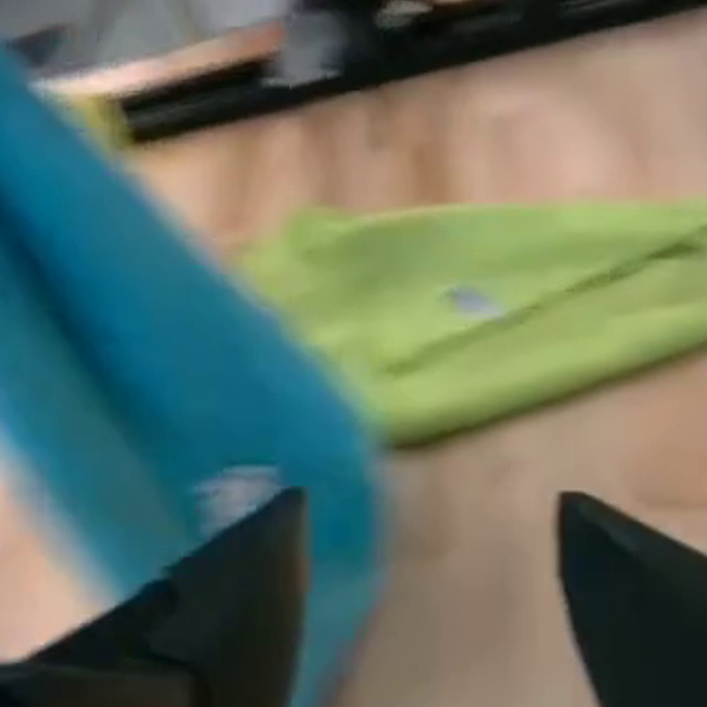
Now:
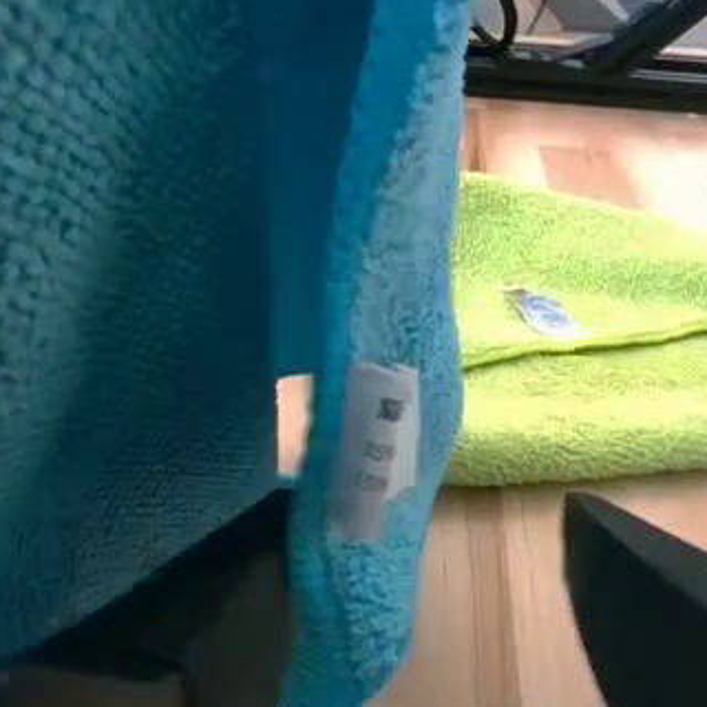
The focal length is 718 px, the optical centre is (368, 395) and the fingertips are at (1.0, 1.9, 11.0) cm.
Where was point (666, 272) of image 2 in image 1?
[556, 246]
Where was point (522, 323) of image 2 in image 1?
[454, 315]
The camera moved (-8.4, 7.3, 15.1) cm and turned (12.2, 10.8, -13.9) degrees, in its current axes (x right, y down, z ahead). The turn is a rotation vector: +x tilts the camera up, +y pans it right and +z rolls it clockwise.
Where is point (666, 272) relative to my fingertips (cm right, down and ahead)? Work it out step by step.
Same point in image 1: (556, 246)
Lens distortion: small
Without the rotation = (556, 246) rotated by (-12.2, -10.8, 13.9) degrees = (426, 433)
Disparity in x = 426 - 666 = -240 px
Pixels from centre = 426 - 368 = 58 px
Depth = (focal length × move right - pixels from centre × move ahead) / disparity = (718 × (-8.4) - 58 × 15.1) / (-240) = (-6031.2 - 875.8) / (-240) = -6907 / (-240) = 28.8 cm
Right of the camera = (x - centre x) × depth / focal length = (666 - 368) × 28.8 / 718 = 12.0 cm
Down from the camera = (y - centre y) × depth / focal length = (272 - 395) × 28.8 / 718 = -4.9 cm
Offset = (right, down, depth) - fingertips = (12.0, -4.9, 28.8) - (1.0, 1.9, 11.0) = (11.0, -6.8, 17.8) cm
Would the fingertips close on that exact spot? no
